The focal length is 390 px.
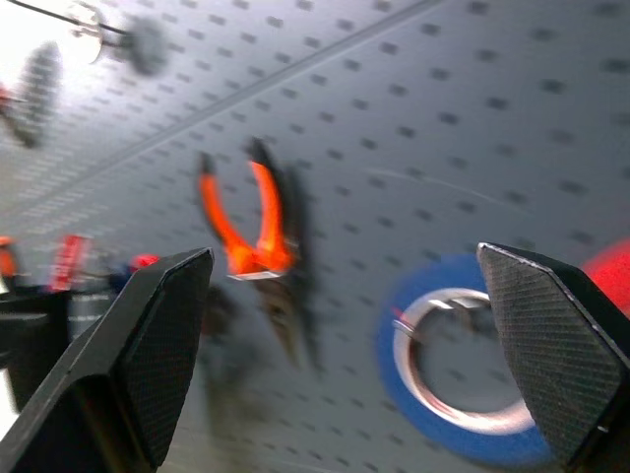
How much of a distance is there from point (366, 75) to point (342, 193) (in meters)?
0.073

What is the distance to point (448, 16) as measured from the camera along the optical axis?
203 millimetres

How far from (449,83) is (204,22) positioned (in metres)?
0.200

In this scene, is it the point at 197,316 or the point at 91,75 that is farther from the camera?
the point at 91,75

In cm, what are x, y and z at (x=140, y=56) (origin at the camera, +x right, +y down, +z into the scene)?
(-15.4, -16.4, 35.1)

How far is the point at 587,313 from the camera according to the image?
2.59 inches

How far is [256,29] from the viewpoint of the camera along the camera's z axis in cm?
27.3

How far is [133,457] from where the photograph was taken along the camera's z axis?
0.065 meters

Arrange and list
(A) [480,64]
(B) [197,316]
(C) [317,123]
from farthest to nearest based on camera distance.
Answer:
(C) [317,123]
(A) [480,64]
(B) [197,316]

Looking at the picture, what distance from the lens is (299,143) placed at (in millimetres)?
268

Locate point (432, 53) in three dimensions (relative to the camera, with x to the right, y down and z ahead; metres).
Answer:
(0.067, -0.099, 0.210)

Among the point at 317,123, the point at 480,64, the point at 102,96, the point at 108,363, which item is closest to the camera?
the point at 108,363

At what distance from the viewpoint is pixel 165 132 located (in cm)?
35.2

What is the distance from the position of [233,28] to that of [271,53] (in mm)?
42

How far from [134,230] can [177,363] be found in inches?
14.64

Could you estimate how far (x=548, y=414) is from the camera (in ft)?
0.249

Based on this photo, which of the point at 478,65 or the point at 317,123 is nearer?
the point at 478,65

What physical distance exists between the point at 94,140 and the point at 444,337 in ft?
1.341

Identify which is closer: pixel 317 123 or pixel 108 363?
pixel 108 363

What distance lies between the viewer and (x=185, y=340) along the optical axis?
8.1 centimetres

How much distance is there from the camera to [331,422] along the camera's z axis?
28.9 centimetres

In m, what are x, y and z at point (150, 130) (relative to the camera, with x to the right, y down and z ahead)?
(-0.151, -0.100, 0.365)

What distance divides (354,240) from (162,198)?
21.2cm
